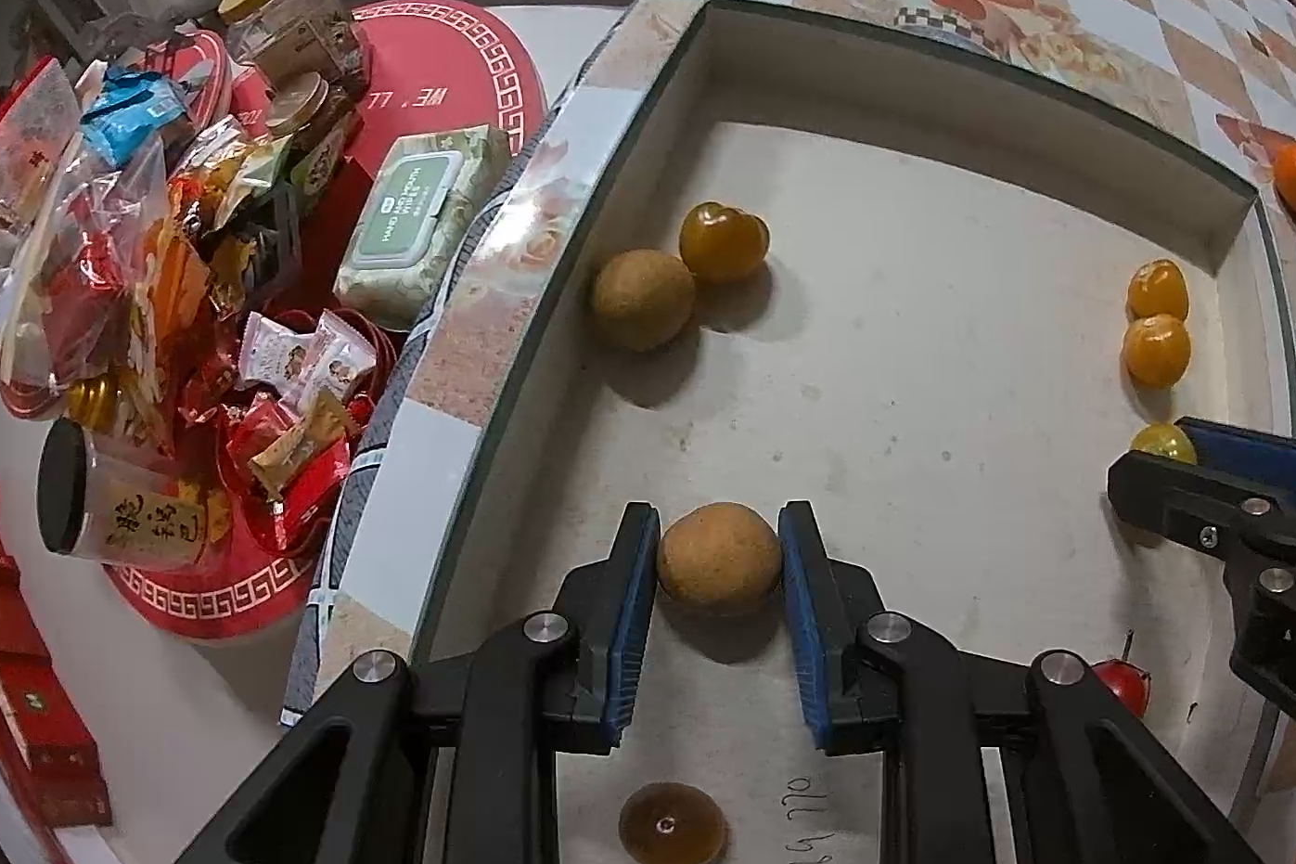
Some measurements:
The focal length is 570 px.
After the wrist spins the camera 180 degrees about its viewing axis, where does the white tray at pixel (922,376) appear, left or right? Left
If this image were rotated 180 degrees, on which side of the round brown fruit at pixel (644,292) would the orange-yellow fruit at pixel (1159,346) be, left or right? Left
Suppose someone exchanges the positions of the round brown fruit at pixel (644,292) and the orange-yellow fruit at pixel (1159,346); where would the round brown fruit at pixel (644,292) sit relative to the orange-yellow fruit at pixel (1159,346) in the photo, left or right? Right
